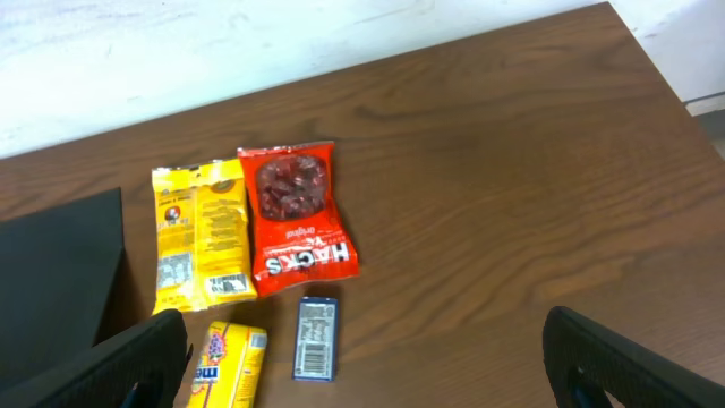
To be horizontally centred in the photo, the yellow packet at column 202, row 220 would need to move right.
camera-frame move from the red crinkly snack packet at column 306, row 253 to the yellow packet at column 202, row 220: 115 mm to the left, 34 mm up and 11 mm forward
